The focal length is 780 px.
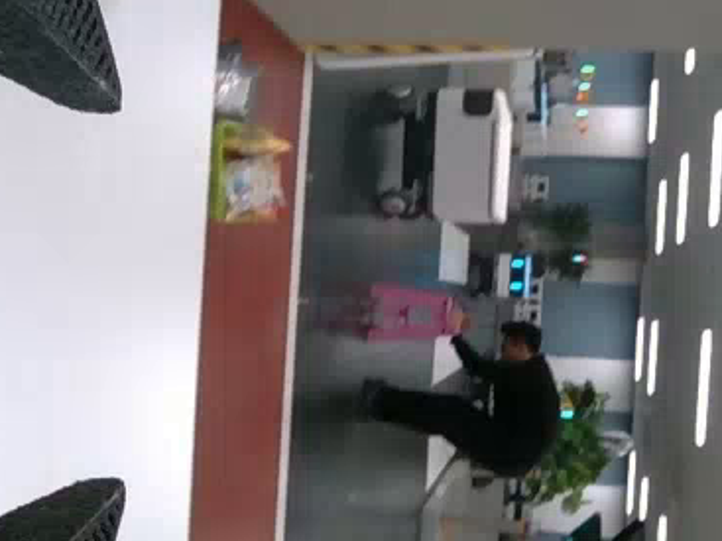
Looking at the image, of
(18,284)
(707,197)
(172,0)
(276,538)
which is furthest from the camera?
(707,197)

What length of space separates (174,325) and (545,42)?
97.45 inches

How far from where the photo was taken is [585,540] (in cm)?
626.5

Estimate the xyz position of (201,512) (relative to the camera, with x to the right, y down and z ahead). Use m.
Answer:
(-0.492, 0.756, 2.433)

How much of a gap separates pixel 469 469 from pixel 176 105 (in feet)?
27.462

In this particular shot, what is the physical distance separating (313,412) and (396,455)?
6.365 feet

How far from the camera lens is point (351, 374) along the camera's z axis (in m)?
4.093

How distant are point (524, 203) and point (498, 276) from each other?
1.422 m

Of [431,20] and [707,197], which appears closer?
[431,20]

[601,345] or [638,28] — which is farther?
[601,345]

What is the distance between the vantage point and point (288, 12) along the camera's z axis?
2.674 metres

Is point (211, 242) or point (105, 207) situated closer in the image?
point (105, 207)

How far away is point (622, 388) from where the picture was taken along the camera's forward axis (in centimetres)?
945.6

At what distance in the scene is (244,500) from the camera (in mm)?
2768

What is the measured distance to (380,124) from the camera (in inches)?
172.73

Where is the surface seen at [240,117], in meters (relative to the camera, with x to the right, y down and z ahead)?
(-0.337, -0.437, 2.254)

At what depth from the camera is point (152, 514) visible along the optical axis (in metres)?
0.520

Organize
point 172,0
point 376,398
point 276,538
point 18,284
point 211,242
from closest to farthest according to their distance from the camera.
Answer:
point 18,284
point 172,0
point 211,242
point 276,538
point 376,398

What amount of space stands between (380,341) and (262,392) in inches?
74.52

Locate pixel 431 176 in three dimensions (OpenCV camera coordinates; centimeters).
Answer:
(40.3, -52.9, 435.7)

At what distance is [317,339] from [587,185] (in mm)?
6893

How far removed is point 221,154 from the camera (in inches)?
80.44

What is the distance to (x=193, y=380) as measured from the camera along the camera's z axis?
0.566 metres
